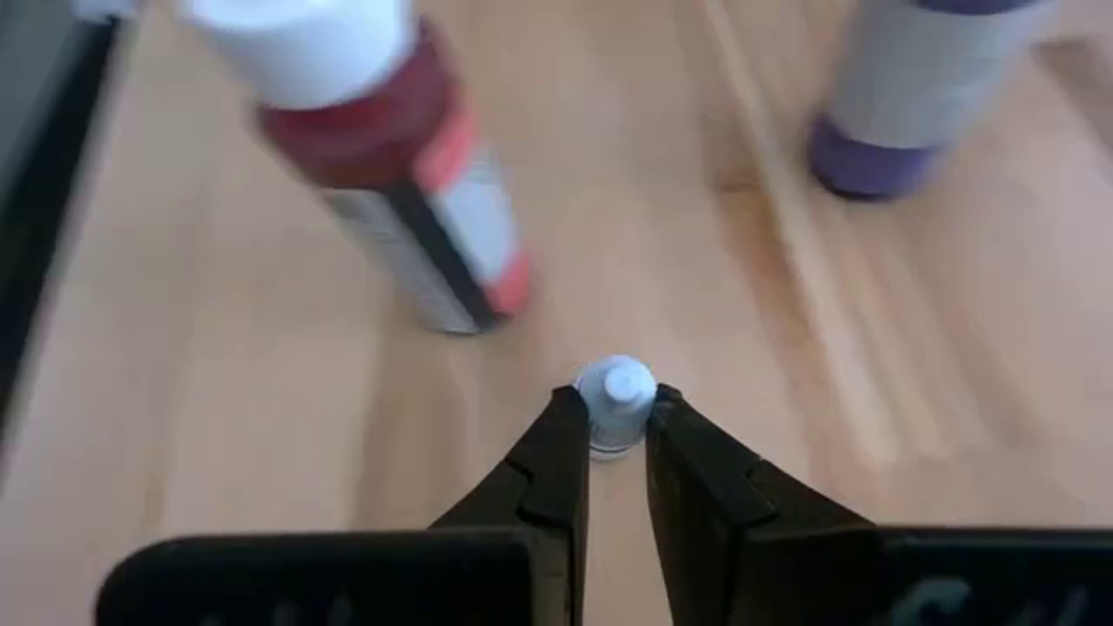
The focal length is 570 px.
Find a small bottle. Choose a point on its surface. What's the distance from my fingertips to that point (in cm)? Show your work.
Where the fingertips would meet: at (620, 411), depth ≈ 10.9 cm
Small bottle: at (614, 397), depth ≈ 9.6 cm
Forward = object depth − fingertip depth = 9.6 − 10.9 = -1.3 cm
Right of the fingertips ≈ -0.2 cm
Down from the fingertips ≈ -0.4 cm
Total distance = √(forward² + right² + down²) = √((-1.3)² + (-0.2)² + (-0.4)²) = 1.4 cm
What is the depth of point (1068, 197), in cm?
14.4
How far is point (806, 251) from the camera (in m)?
0.146
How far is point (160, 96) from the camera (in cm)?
19.8
